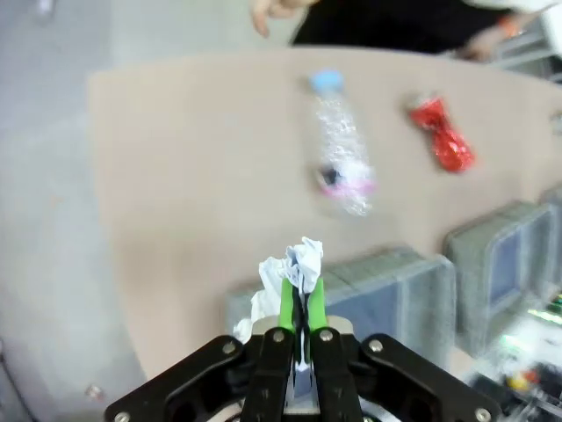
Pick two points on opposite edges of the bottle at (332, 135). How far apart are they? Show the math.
Physical span ≈ 16.5 cm
Edges: (313, 76), (359, 214)
Span in the image = √((359 − 313)² + (214 − 76)²) = 145 px
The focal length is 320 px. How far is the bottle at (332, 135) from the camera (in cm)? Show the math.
Distance = focal length × physical span / span in the image = 320 × 16.5 / 145 = 36.4 cm
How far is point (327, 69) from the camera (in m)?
0.370
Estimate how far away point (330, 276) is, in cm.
35.8
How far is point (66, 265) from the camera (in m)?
1.020
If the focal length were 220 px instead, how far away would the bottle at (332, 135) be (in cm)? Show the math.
Distance = focal length × physical span / span in the image = 220 × 16.5 / 145 = 25.0 cm
